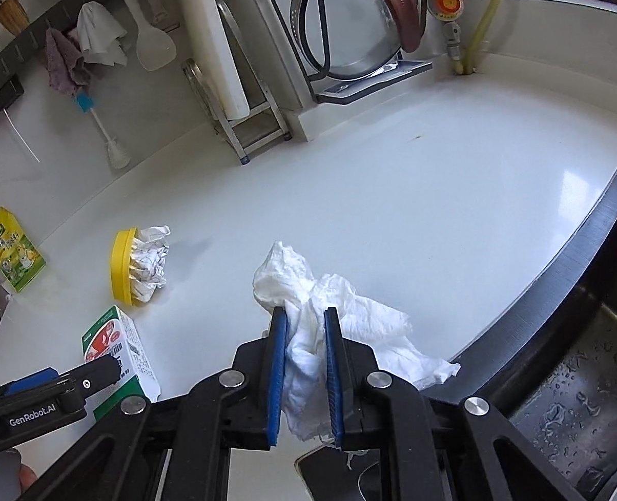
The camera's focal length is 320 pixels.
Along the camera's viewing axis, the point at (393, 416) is 6.2 centimetres out.
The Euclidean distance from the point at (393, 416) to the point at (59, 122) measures 68.3 centimetres.
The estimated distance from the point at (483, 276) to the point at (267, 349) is 14.7 centimetres.
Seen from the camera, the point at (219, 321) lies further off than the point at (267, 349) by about 13.7 centimetres.
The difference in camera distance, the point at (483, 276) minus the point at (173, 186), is -30.1 centimetres.
